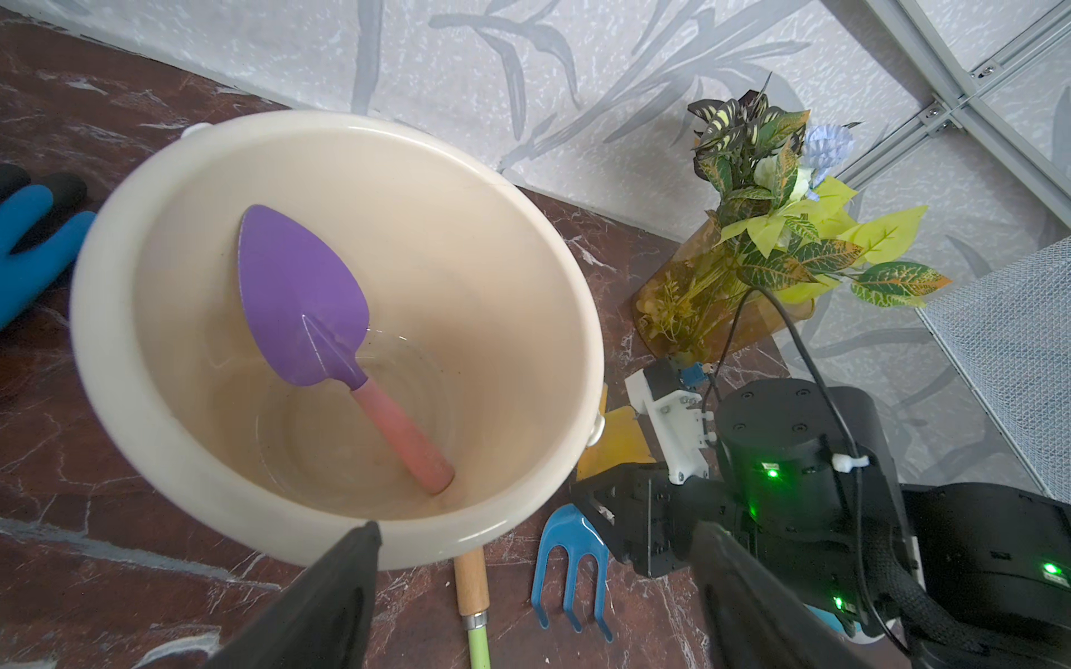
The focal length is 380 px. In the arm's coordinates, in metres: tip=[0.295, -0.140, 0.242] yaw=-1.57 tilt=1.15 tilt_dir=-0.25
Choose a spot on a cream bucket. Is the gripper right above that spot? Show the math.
Cream bucket: at (348, 125)
Spot straight below the gripper: (461, 565)
Error right in the image ≈ -0.089 m
Error up in the image ≈ 0.191 m
Image right, in the arm's axes = (cos(yaw), sin(yaw)) = (cos(-1.57), sin(-1.57)) = (0.001, -1.000)
Image up, in the arm's axes = (-sin(yaw), cos(yaw)) = (1.000, 0.001)
Move = error right · image right + error up · image up = -0.089 · (0.001, -1.000) + 0.191 · (1.000, 0.001) = (0.191, 0.089) m
Goal = tip + move = (0.295, -0.140) + (0.191, 0.089) = (0.486, -0.051) m
Length of the move = √(0.191² + 0.089²) = 0.211 m
Lined up (within 0.02 m)? 0.211 ≥ 0.02, so no
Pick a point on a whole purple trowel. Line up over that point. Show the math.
Whole purple trowel: at (305, 300)
Spot straight below the gripper: (461, 565)
Error right in the image ≈ -0.088 m
Error up in the image ≈ 0.130 m
Image right, in the arm's axes = (cos(yaw), sin(yaw)) = (cos(-1.57), sin(-1.57)) = (0.001, -1.000)
Image up, in the arm's axes = (-sin(yaw), cos(yaw)) = (1.000, 0.001)
Move = error right · image right + error up · image up = -0.088 · (0.001, -1.000) + 0.130 · (1.000, 0.001) = (0.130, 0.088) m
Goal = tip + move = (0.295, -0.140) + (0.130, 0.088) = (0.425, -0.052) m
Length of the move = √(0.130² + 0.088²) = 0.157 m
Lined up before moving (within 0.02 m)? 0.157 ≥ 0.02, so no
